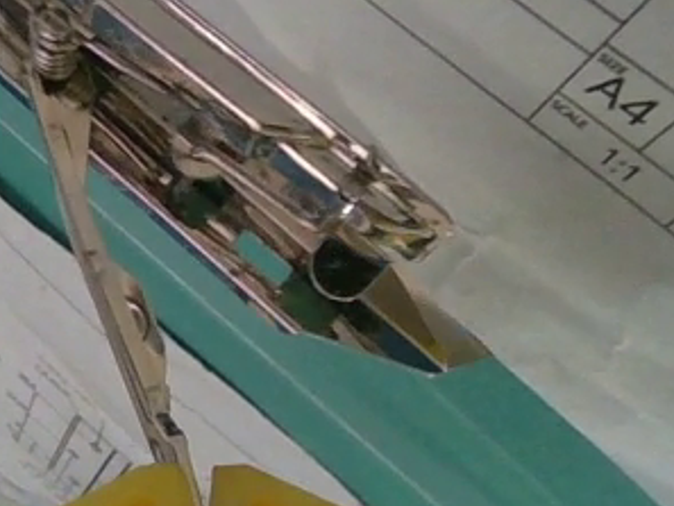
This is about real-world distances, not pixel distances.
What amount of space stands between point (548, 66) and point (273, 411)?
0.09 m

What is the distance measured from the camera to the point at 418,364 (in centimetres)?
11.9

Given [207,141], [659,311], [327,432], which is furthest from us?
[327,432]

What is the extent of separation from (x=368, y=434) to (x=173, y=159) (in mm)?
51

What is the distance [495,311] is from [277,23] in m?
0.04

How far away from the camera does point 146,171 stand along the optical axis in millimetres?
123

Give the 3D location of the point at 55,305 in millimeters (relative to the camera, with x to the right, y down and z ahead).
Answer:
(-55, 10, 171)

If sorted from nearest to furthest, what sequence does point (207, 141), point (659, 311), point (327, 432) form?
point (659, 311), point (207, 141), point (327, 432)

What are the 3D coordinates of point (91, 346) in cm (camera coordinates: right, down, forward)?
(-4.9, 1.8, 17.3)

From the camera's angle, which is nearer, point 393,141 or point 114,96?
point 393,141

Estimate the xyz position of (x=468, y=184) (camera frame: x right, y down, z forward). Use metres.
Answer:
(0.013, -0.007, 0.093)

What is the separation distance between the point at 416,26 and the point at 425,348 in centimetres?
4.6

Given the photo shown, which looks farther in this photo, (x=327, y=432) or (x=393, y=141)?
(x=327, y=432)

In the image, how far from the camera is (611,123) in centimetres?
8.0

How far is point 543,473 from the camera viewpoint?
12.1 cm

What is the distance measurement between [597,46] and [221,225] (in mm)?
61

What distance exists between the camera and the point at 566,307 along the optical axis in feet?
0.32

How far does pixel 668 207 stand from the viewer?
83 millimetres

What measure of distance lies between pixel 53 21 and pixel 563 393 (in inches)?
3.06

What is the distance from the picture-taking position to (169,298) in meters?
0.14

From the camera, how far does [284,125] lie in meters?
0.10

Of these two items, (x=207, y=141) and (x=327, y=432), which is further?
(x=327, y=432)

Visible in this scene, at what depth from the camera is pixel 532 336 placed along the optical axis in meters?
0.10
